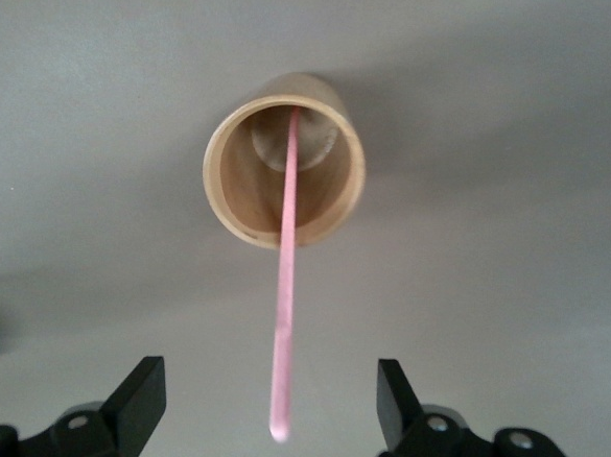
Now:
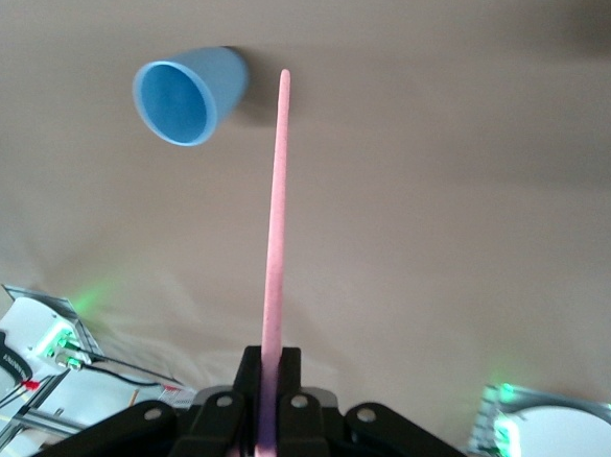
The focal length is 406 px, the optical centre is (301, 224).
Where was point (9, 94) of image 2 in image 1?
out of view
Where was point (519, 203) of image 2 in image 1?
[263, 361]
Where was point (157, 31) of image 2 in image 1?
out of view
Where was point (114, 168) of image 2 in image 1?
out of view
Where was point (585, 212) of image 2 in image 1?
[323, 352]
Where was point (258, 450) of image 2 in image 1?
moved
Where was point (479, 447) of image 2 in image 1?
out of view
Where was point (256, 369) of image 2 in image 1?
on the gripper
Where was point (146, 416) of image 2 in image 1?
on the gripper
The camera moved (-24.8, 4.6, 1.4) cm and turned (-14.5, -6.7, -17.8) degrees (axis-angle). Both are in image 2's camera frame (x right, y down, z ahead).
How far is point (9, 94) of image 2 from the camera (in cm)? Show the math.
In image 1: out of view, so can't triangulate
Depth ≈ 55.8 cm
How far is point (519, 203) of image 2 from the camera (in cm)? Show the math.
In image 1: (263, 361)
Lens distortion: small
With the camera's turn undone = (263, 361) rotated by (14.5, 6.7, 17.8) degrees = (288, 244)
Parallax in x = 288 - 519 = -231 px
Pixels from centre = 288 - 301 = -13 px
Depth = (focal length · move right - pixels from centre · move ahead) / parallax = (406 · (-24.8) - (-13) · 1.4) / (-231) = (-10068.8 - (-18.2)) / (-231) = -10050.6 / (-231) = 43.5 cm
